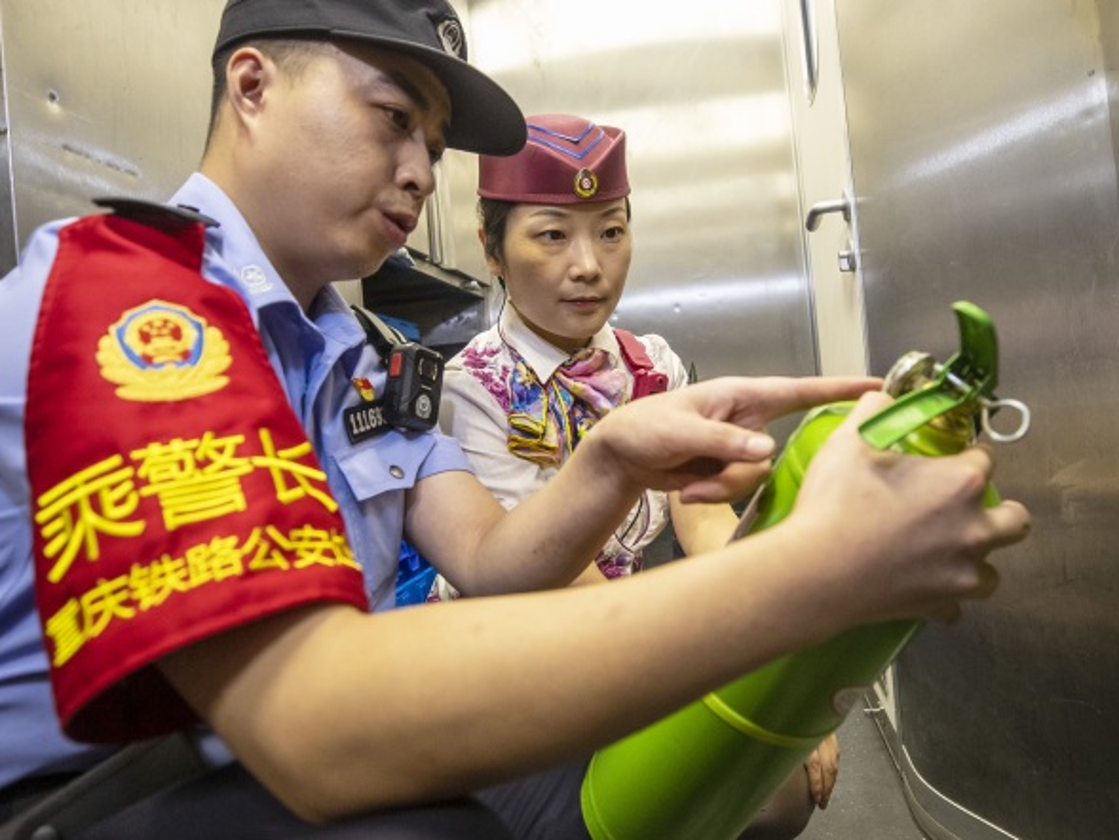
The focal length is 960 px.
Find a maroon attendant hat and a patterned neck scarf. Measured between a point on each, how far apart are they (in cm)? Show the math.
Maroon attendant hat: at (559, 164), depth ≈ 107.1 cm
Patterned neck scarf: at (563, 403), depth ≈ 108.9 cm
Difference across the image ≈ 26.7 cm
Depth difference = 108.9 − 107.1 = 1.8 cm
Distance = √(difference across the image² + depth difference²) = √(26.7² + 1.8²) = 26.8 cm
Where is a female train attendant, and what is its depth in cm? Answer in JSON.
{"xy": [582, 377], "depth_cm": 111.7}
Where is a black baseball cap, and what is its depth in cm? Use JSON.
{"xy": [369, 18], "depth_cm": 74.3}
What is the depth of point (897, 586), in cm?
45.4
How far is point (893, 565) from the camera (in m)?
0.451
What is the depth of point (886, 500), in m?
0.451
